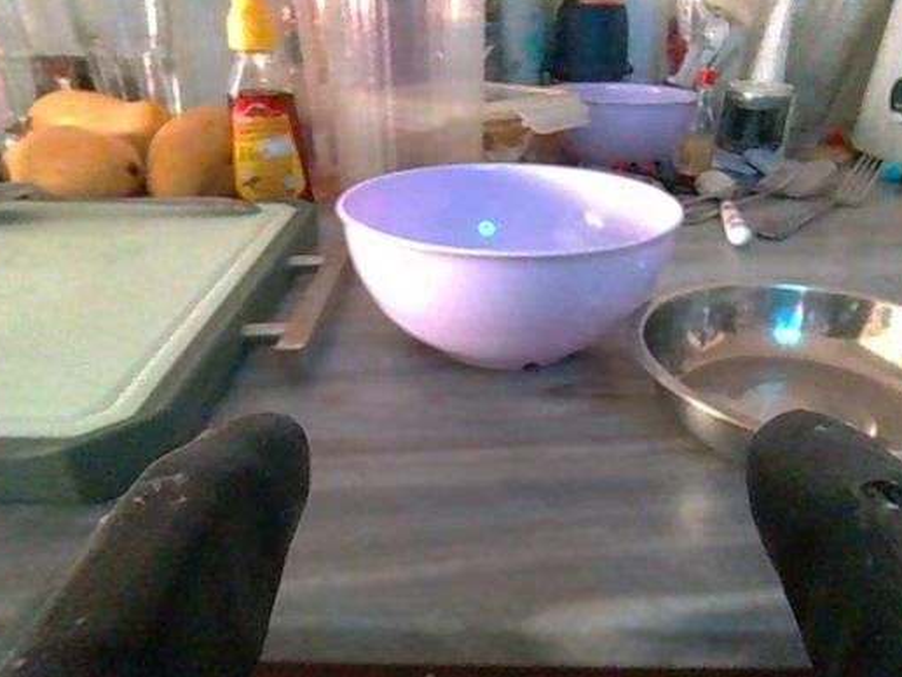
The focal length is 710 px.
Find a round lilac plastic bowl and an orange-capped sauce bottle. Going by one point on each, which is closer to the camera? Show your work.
Round lilac plastic bowl: at (515, 257), depth ≈ 23.7 cm
Orange-capped sauce bottle: at (266, 103), depth ≈ 46.0 cm
Depths: 23.7 < 46.0
Closer: round lilac plastic bowl
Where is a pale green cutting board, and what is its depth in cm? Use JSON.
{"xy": [61, 335], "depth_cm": 28.0}
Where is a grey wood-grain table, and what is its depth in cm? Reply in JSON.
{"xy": [498, 538], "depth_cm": 21.1}
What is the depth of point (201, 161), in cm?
47.3
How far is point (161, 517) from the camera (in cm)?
6.8
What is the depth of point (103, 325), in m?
0.289
